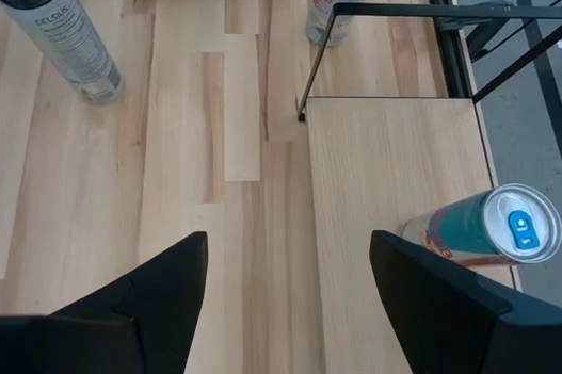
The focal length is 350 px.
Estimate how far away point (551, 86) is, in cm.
149.3
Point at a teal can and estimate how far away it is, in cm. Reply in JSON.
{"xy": [499, 230], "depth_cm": 22.2}
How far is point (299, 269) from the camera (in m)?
0.383
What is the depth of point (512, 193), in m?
0.229
